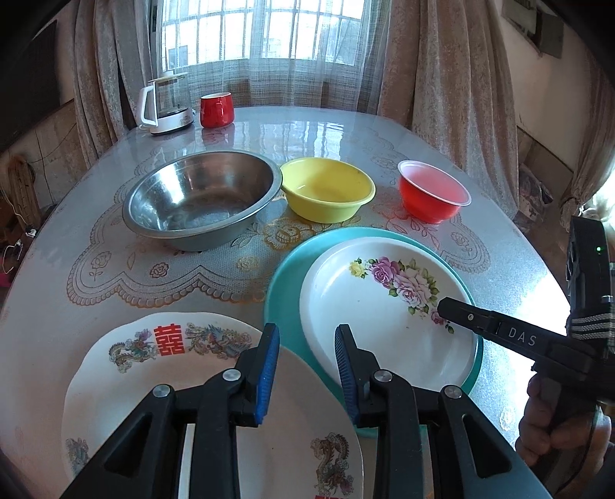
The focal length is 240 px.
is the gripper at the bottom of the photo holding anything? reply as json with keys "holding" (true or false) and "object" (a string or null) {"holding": false, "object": null}
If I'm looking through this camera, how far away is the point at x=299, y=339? 6.5 inches
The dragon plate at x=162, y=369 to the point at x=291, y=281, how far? 4.9 inches
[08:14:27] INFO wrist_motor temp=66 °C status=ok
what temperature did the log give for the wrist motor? the wrist motor was logged at 66 °C.
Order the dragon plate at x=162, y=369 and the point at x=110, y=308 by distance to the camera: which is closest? The dragon plate at x=162, y=369
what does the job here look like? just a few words sorting or stacking dishes
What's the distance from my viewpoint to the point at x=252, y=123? 20.3 inches
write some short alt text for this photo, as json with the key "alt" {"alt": "black grippers over a table set with plates and bowls, with curtains and a window behind"}
